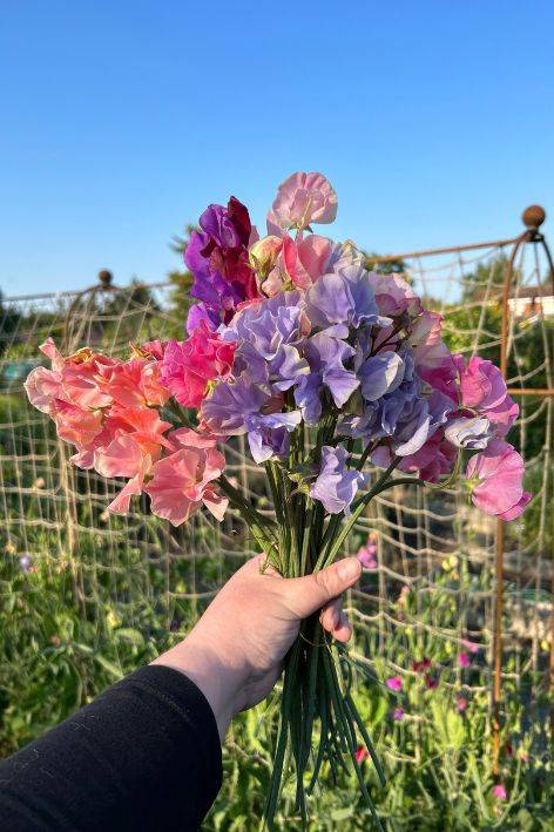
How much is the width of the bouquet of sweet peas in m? approx. 0.274 m
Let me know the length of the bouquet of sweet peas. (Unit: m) approx. 0.390 m
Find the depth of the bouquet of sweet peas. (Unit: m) approx. 0.654 m
